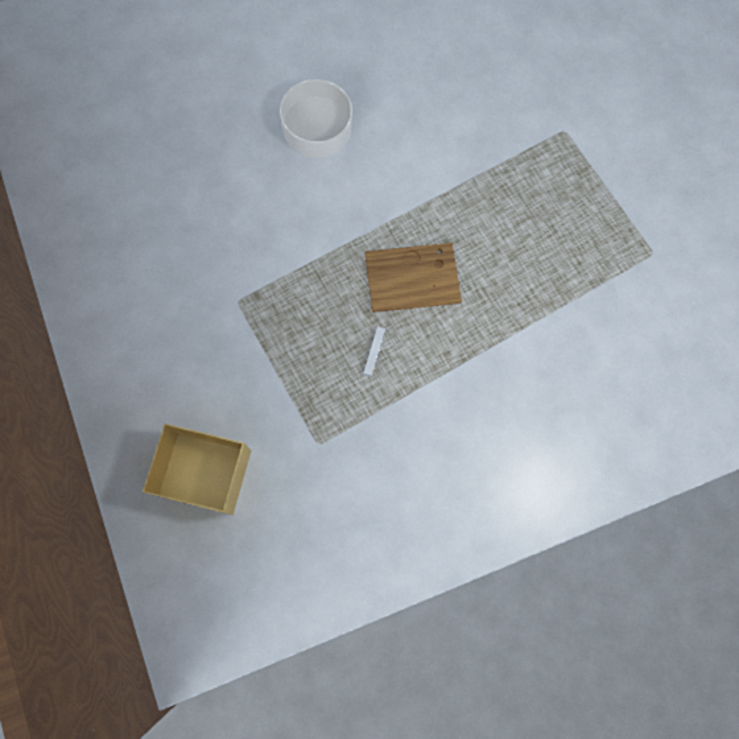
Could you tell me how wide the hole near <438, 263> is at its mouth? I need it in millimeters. 16
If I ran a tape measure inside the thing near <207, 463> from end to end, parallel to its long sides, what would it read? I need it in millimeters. 108
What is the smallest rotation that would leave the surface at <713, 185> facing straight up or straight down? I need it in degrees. 0
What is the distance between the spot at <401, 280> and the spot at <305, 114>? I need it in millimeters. 331
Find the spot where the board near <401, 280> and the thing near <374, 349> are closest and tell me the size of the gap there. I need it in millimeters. 28
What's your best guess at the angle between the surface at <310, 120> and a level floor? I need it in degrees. 0
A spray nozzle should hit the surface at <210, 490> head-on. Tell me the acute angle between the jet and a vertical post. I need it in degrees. 0
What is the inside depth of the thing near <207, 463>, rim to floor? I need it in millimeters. 77
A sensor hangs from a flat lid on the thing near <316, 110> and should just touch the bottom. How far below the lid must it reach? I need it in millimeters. 39
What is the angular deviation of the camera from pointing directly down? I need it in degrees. 15
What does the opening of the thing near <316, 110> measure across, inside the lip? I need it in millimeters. 110
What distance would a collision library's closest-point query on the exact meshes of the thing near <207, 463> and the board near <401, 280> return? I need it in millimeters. 279
